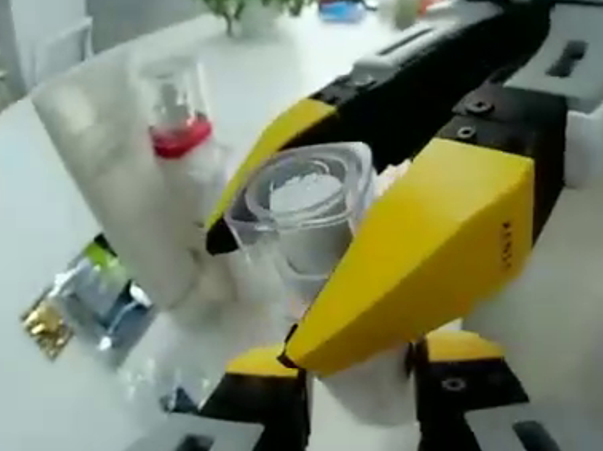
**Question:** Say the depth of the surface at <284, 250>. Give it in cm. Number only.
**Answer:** 6.6

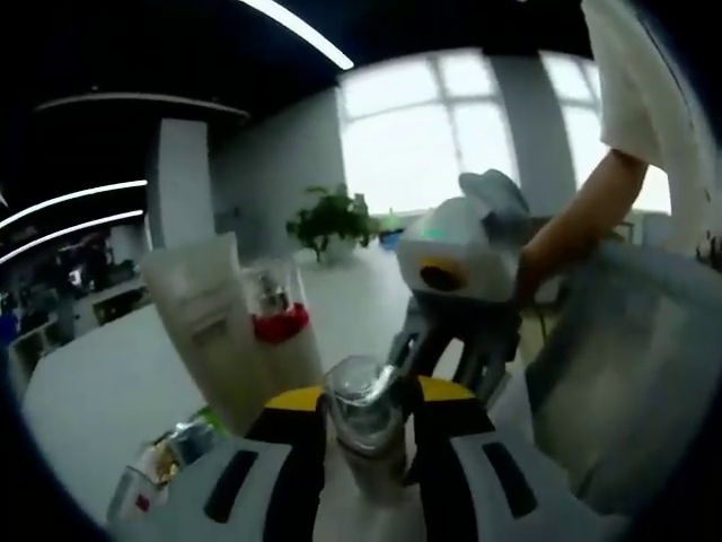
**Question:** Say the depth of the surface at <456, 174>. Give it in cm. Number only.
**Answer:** 208.0

